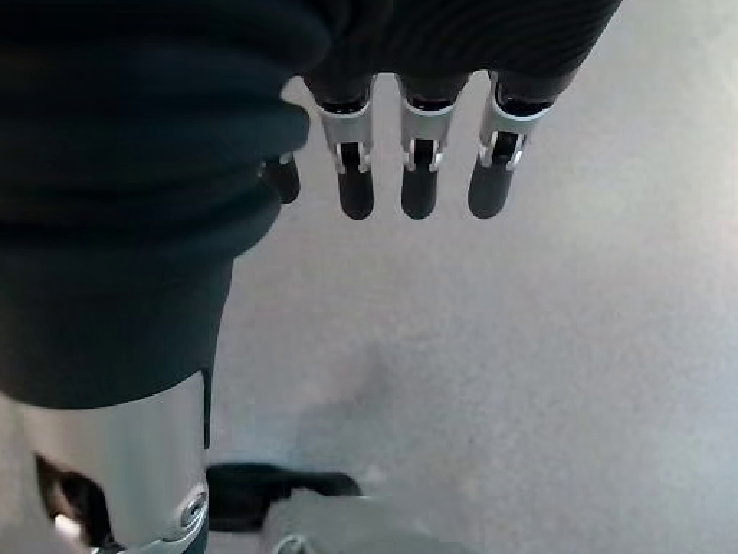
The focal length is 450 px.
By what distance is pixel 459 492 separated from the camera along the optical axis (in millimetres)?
522

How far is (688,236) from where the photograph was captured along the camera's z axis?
64.3 centimetres

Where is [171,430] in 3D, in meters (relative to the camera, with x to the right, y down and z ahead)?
(-0.044, 0.034, 0.099)

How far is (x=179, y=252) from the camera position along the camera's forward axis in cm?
7.3

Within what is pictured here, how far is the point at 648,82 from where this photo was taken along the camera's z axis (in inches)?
28.28

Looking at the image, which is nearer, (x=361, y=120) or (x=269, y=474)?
(x=361, y=120)

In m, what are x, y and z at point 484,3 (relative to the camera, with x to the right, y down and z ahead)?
(0.019, -0.046, 0.081)

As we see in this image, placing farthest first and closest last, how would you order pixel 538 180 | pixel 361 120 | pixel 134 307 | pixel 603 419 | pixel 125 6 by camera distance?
pixel 538 180 > pixel 603 419 > pixel 361 120 > pixel 134 307 > pixel 125 6

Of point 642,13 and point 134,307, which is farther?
point 642,13

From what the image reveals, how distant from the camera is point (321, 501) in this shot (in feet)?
0.980

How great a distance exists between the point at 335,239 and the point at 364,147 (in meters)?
0.447

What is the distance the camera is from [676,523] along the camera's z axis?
0.528 metres

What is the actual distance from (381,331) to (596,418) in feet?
0.952

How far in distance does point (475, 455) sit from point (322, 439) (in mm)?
186

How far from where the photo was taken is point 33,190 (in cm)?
6.2

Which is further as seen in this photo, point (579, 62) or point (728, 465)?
point (728, 465)

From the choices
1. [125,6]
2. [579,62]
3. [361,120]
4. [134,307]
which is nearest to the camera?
[125,6]

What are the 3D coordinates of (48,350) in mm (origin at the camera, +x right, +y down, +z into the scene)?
(-54, 13, 77)

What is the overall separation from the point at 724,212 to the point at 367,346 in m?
0.550

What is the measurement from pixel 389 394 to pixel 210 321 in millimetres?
485

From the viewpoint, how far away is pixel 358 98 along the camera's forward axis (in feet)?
0.461

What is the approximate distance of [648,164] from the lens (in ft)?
2.212

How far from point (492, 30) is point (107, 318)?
0.280ft
